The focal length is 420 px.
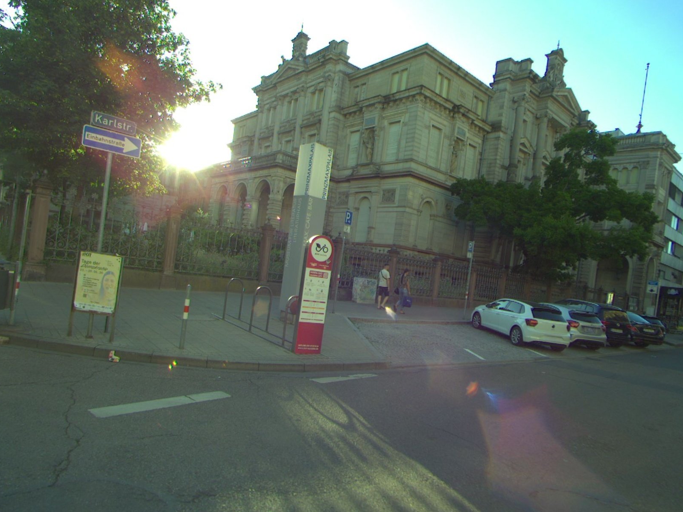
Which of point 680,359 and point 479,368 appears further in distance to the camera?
point 680,359

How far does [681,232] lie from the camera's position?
53684 millimetres

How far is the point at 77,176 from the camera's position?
11280 millimetres

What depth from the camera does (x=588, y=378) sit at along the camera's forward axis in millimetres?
10046

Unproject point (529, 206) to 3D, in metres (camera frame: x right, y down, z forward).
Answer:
(11.97, -3.05, 27.77)

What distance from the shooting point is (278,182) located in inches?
1237

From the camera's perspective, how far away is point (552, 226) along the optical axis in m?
24.1

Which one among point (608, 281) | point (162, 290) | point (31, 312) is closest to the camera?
point (31, 312)

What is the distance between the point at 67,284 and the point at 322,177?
23.9 feet

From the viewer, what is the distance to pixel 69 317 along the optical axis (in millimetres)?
7626

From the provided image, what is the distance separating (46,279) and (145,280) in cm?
247

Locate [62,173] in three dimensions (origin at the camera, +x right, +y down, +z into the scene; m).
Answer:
(-7.32, -2.08, 10.74)

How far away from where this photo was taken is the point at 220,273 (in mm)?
13920

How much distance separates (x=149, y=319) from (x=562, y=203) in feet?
88.5

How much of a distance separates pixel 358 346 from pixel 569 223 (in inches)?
805

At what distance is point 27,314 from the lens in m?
7.37

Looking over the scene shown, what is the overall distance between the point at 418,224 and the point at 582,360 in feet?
54.9

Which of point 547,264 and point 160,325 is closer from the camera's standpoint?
point 160,325

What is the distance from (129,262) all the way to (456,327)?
11.8 meters

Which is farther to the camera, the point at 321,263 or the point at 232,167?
the point at 232,167

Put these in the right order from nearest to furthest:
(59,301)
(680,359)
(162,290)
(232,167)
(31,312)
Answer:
(31,312)
(59,301)
(162,290)
(680,359)
(232,167)

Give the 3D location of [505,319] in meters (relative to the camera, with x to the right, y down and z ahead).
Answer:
(5.75, 2.17, 15.11)

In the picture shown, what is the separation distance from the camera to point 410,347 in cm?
1090
